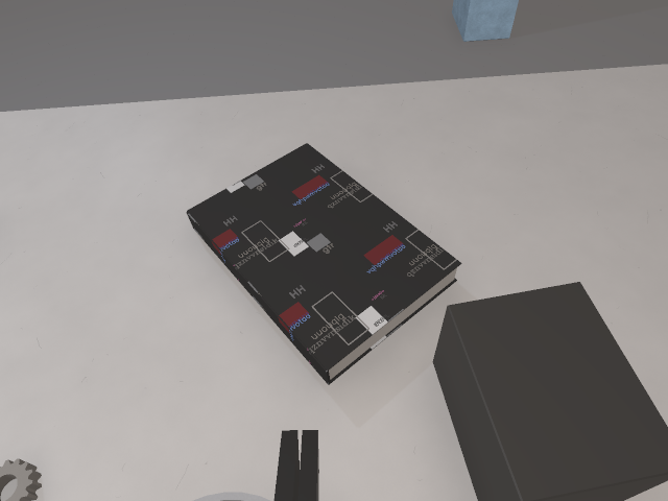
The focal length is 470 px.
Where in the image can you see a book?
[323, 257]

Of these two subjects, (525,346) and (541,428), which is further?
(525,346)

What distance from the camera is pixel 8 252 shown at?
1.408 feet

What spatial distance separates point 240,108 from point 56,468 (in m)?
0.395

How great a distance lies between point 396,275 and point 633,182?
258mm

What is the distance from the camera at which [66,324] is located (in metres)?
0.378

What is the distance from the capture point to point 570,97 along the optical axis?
0.524m

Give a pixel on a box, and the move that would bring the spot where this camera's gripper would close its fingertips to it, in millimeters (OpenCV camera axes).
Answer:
(547, 400), offset (117, 27, 122)

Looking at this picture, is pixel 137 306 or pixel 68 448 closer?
pixel 68 448

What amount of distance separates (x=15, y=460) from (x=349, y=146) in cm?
38.0

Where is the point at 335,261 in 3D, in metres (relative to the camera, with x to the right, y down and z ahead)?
(0.001, 0.009, 0.372)

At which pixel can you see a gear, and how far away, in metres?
(23, 478), 0.297 metres

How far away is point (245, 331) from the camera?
1.199 feet

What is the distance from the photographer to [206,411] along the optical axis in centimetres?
32.8

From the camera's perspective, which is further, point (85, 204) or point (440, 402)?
point (85, 204)

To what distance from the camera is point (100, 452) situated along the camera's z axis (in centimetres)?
31.5

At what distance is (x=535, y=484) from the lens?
217mm

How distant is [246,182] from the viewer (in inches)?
17.08

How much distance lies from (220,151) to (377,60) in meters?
1.944

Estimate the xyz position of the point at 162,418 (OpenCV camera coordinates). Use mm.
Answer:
(-119, 116, 327)
